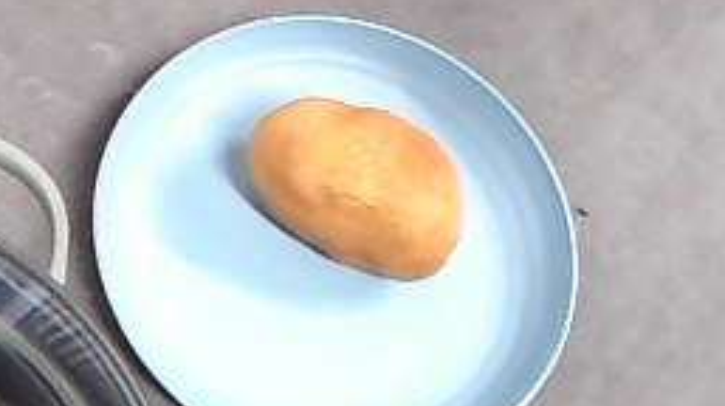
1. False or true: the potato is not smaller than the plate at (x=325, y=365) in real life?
false
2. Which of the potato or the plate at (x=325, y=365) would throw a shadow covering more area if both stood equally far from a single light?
the plate
